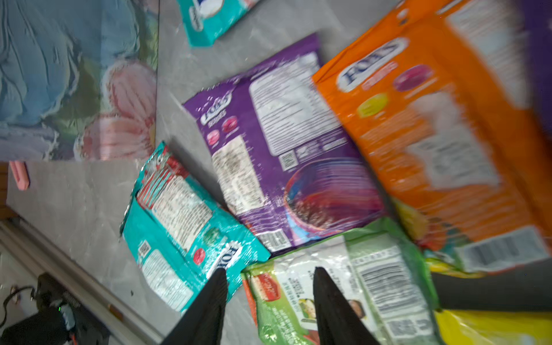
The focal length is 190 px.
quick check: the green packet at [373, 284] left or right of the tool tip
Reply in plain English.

The side of the gripper that the green packet at [373, 284] is on is the right.

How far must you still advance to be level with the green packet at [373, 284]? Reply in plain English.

The green packet at [373, 284] lies ahead of the gripper tips, along the gripper axis, by 2.3 cm.

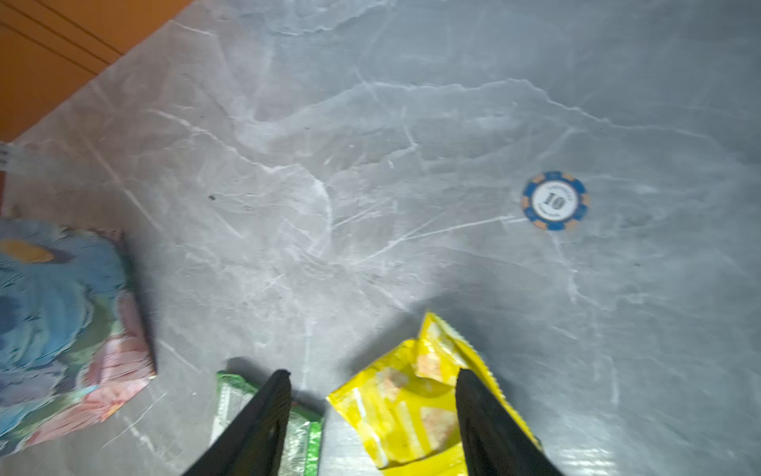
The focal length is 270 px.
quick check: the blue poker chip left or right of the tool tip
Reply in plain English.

The side of the gripper that the blue poker chip is on is the right.

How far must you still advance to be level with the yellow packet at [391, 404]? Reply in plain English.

The yellow packet at [391, 404] lies ahead of the gripper tips, along the gripper axis, by 4.2 cm.

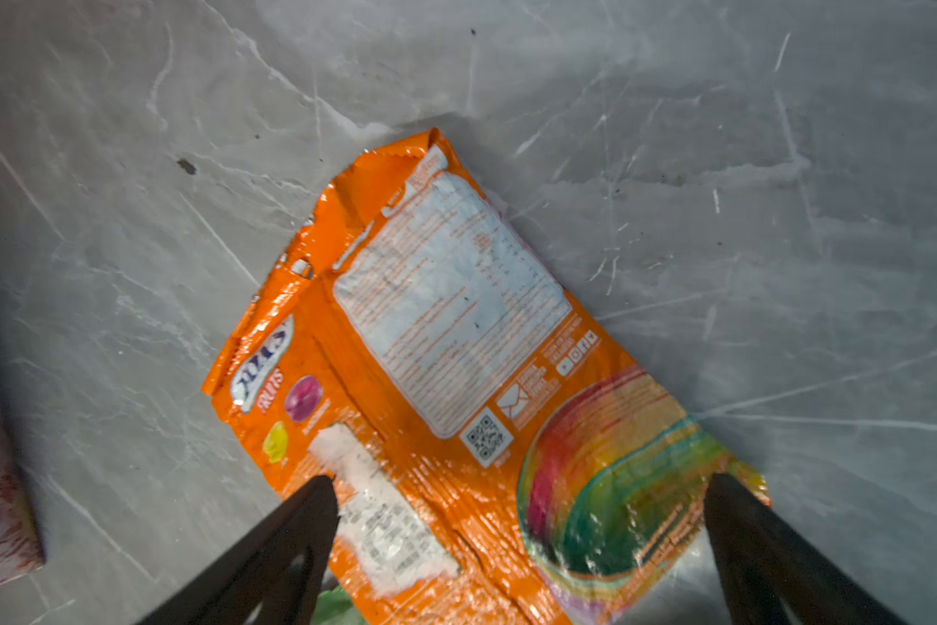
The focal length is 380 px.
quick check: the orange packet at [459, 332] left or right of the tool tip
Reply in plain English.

The side of the gripper that the orange packet at [459, 332] is on is the left.

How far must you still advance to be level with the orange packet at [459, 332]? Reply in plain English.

The orange packet at [459, 332] lies ahead of the gripper tips, along the gripper axis, by 3.5 cm.

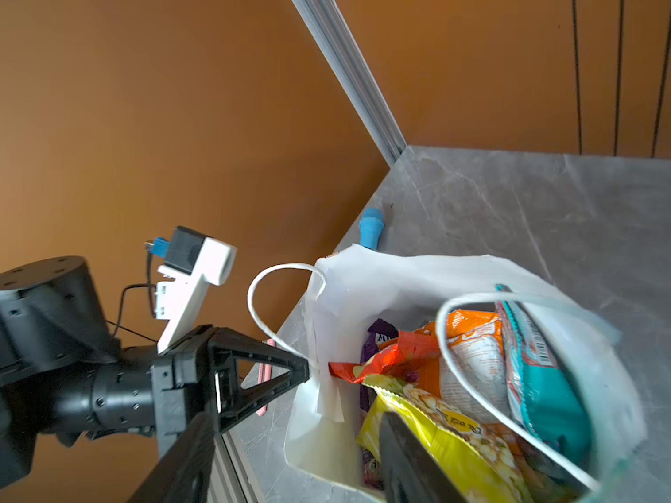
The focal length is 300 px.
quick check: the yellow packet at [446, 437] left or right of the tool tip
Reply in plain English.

The side of the gripper that the yellow packet at [446, 437] is on is the right.

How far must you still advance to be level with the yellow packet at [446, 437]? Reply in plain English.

The yellow packet at [446, 437] lies ahead of the gripper tips, along the gripper axis, by 6.4 cm.

